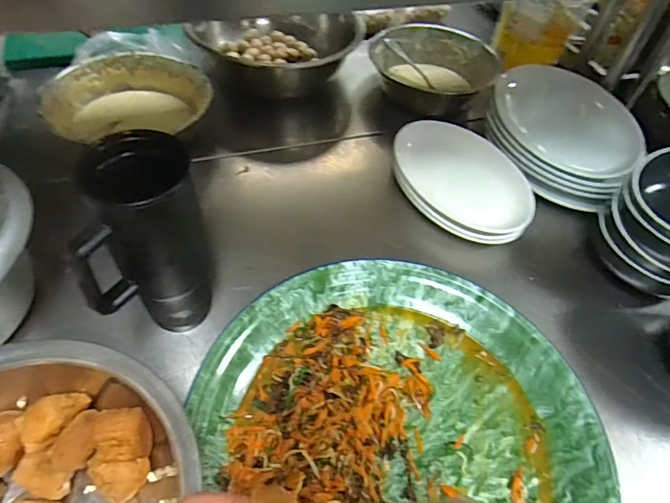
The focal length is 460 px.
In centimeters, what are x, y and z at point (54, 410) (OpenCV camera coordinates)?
(-25.2, 14.2, 41.3)

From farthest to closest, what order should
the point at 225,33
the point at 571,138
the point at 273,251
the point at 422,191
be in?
the point at 225,33
the point at 571,138
the point at 422,191
the point at 273,251

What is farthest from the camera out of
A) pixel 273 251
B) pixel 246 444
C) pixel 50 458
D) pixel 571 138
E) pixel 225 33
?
pixel 225 33

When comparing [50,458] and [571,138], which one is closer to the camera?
[50,458]

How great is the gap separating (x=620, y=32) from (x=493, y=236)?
629mm

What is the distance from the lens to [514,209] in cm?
71.2

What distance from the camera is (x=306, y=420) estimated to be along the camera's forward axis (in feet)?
1.58

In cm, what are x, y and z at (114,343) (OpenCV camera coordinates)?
(-26.7, 11.1, 55.5)

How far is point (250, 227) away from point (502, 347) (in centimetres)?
38.5

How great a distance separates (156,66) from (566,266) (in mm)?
799

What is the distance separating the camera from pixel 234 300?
634 mm

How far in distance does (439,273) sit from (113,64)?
0.69 meters

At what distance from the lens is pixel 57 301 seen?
0.58 metres

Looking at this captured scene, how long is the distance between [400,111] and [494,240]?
1.257 ft

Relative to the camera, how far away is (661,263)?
63.4 centimetres

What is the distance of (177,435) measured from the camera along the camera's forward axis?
1.276 feet

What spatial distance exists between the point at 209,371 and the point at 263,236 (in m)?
0.24

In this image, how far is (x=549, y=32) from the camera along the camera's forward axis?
3.207 feet

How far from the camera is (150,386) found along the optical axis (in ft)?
1.35

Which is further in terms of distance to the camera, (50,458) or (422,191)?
(422,191)

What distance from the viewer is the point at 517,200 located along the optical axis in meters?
0.72

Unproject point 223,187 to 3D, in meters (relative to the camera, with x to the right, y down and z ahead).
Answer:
(-0.173, -0.098, 0.710)

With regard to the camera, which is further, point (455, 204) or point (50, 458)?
point (455, 204)
